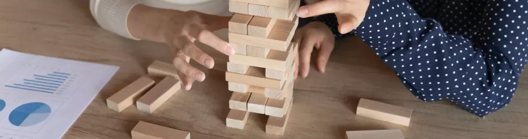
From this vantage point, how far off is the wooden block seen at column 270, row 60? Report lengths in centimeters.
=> ~84.4 centimetres
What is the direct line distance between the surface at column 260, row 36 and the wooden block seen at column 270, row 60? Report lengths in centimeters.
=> ~3.7 centimetres
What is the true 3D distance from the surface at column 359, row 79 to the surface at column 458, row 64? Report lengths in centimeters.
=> ~15.0 centimetres
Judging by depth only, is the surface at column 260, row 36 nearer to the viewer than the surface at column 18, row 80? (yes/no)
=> Yes
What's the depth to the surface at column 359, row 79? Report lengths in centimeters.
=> ~102.2 centimetres
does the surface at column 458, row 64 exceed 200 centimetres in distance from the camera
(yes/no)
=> No
